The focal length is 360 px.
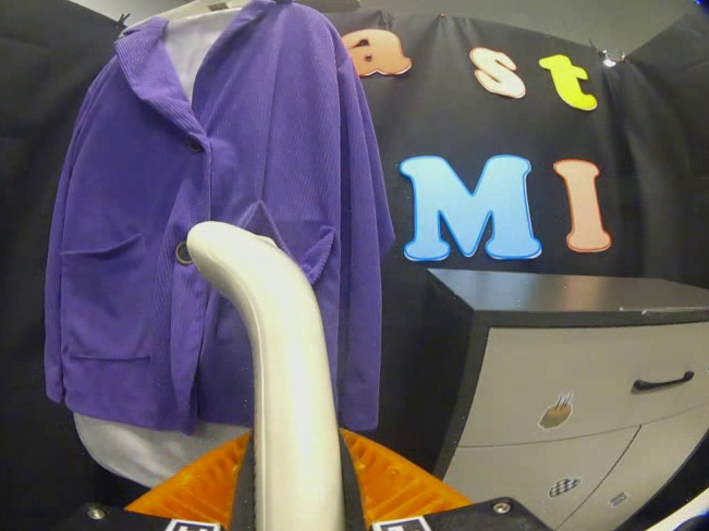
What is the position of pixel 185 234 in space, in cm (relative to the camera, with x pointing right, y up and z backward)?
(-14.8, 3.3, -29.1)

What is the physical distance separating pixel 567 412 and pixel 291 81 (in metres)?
0.471

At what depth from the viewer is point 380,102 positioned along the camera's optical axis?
2.983 ft

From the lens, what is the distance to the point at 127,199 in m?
0.313

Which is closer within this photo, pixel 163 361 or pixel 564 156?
pixel 163 361

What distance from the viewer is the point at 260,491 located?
0.269ft

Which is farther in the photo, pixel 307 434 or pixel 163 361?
pixel 163 361

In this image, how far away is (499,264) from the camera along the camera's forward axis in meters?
0.852

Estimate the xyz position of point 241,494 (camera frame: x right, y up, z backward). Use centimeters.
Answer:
(-2.8, -7.3, -7.6)

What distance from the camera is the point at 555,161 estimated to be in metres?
0.852

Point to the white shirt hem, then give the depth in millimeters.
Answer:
(132, 451), 299 millimeters

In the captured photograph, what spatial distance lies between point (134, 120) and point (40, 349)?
30.50 inches

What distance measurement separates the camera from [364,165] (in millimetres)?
340

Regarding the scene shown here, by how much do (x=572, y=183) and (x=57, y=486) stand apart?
5.756 feet

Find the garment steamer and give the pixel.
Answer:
[284, 385]

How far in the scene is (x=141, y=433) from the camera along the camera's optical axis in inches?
11.69

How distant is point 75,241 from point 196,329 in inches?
8.25

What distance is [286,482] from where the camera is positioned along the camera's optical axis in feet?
0.276

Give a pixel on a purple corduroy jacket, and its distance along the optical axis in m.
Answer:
[248, 150], 0.306 m

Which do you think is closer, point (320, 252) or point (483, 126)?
point (320, 252)
